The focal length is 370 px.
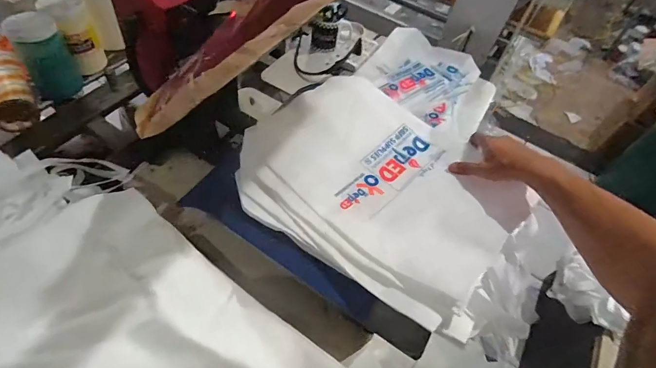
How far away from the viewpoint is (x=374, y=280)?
0.515 metres

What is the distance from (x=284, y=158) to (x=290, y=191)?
0.061 metres

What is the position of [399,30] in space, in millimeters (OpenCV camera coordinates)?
(204, -441, 1069)

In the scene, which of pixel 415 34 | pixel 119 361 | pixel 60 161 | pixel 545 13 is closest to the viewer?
pixel 119 361

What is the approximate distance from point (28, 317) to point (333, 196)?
40.6cm

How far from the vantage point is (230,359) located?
15.38 inches

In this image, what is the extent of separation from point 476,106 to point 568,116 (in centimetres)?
175.0

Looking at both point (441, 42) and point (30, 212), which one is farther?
point (441, 42)

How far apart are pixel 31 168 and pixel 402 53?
0.925 metres

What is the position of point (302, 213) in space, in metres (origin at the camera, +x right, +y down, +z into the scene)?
(-0.038, 0.043, 0.563)

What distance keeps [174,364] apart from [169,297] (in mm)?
70

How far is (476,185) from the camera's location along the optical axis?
60.5cm

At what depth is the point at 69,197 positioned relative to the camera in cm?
58.9

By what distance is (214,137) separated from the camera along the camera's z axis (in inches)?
29.00

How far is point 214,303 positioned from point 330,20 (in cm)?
80.1

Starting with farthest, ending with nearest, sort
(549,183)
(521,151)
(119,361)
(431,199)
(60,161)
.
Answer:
(60,161), (431,199), (521,151), (549,183), (119,361)

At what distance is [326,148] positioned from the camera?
0.647 m

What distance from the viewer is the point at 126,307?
414mm

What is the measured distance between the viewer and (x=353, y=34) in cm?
108.8

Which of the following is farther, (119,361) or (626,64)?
(626,64)

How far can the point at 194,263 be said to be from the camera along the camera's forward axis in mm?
451

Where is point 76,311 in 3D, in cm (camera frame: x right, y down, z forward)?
(-27.9, 14.1, 40.8)

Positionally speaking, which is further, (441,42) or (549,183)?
(441,42)
